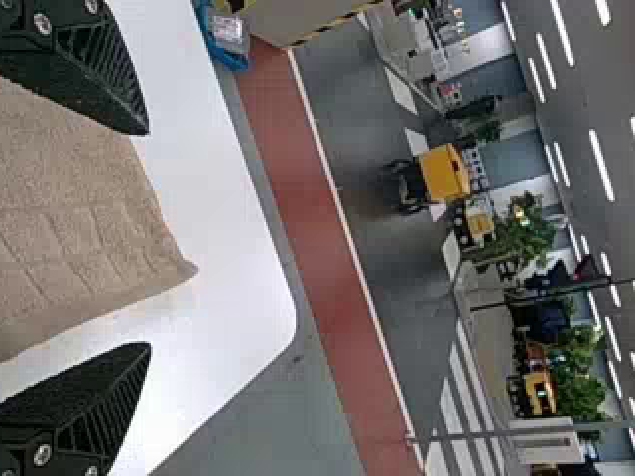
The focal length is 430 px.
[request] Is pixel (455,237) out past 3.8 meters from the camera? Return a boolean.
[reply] true
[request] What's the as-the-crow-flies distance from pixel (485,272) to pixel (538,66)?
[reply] roughly 5.25 meters
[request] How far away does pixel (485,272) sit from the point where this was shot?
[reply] roughly 8.97 meters
